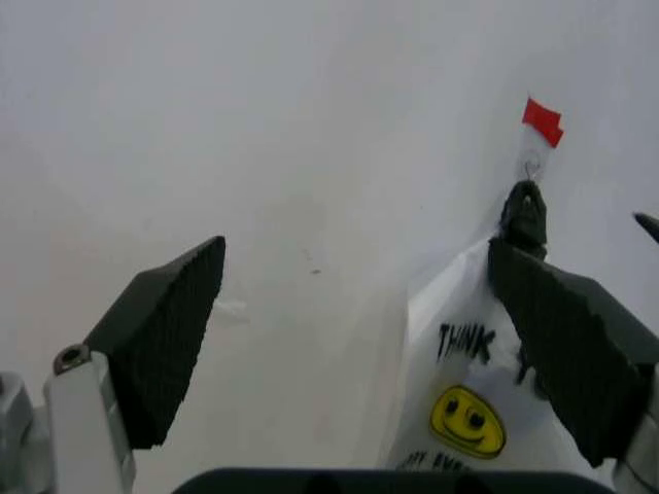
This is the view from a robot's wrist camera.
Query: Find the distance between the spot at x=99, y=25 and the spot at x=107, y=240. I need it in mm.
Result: 193 millimeters
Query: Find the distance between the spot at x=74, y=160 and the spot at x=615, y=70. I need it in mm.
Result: 718 millimeters
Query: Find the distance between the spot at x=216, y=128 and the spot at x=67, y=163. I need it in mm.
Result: 184 millimeters
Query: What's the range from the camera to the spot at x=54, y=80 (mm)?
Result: 394 millimeters
